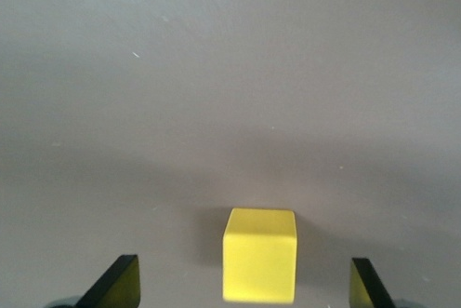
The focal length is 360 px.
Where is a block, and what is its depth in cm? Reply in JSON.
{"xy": [260, 235], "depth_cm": 22.9}
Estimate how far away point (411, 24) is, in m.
0.252
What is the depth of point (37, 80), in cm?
26.1
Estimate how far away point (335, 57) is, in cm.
25.6
